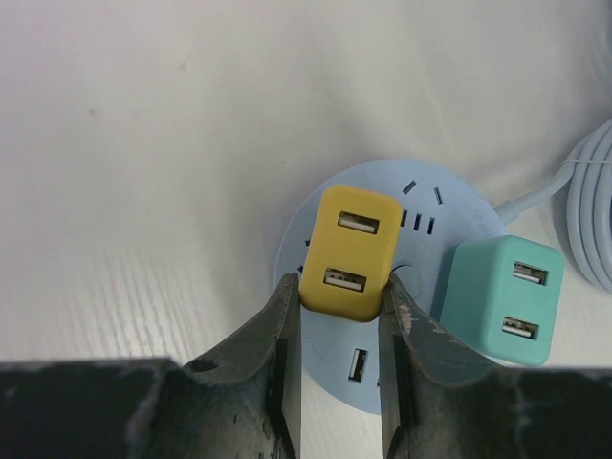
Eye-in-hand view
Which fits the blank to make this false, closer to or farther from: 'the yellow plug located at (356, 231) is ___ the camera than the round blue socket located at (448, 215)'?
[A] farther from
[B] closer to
A

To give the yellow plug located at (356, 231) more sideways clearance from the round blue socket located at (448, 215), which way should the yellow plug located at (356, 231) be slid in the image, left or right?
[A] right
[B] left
B

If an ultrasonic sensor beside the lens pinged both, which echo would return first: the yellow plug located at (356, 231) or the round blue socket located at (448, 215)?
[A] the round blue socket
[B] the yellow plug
B

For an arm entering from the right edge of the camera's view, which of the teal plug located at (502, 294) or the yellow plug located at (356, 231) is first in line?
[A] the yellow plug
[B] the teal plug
B

